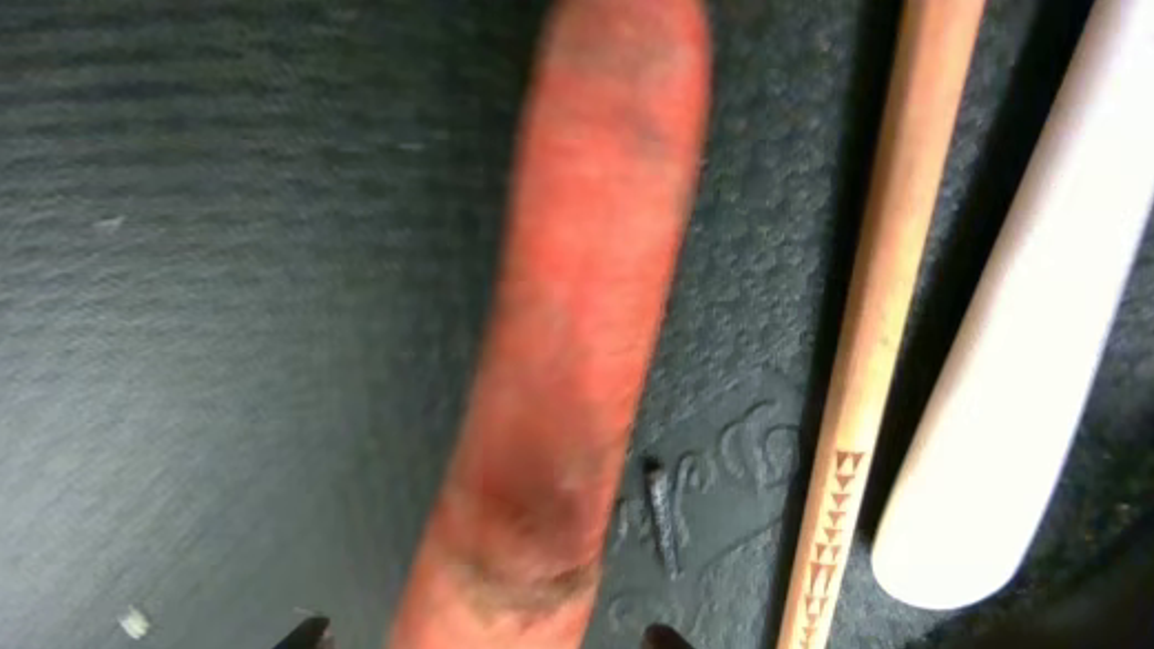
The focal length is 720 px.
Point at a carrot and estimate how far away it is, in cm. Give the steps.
Pixel: (499, 594)
Edge pixels: (482, 359), (636, 399)
Span in the image = √((636 − 482)² + (399 − 359)²) = 159 px
Physical span ≈ 2.2 cm
Distance = focal length × physical span / span in the image = 720 × 2.2 / 159 = 10.0 cm
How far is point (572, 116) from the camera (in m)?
0.08
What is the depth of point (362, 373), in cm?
11.9
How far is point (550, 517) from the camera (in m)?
0.10
